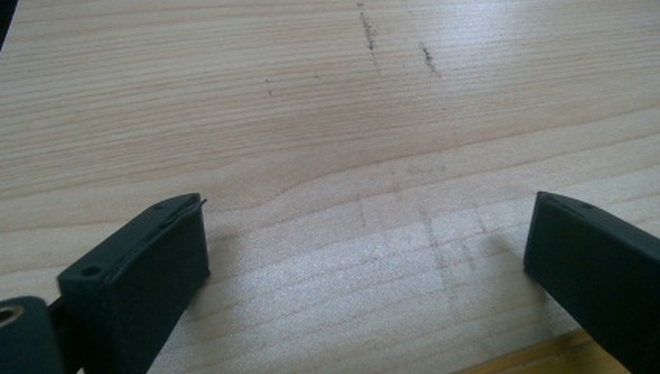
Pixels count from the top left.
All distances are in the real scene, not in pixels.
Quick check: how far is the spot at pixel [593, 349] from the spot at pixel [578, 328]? 0.7 cm
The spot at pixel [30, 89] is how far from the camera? 13.0 cm
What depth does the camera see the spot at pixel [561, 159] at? 11.5 cm
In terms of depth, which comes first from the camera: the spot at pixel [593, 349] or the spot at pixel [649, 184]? the spot at pixel [593, 349]
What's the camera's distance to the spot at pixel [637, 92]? 12.8 cm
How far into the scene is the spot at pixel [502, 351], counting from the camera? 9.0 cm
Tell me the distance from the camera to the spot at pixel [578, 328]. 9.2 cm
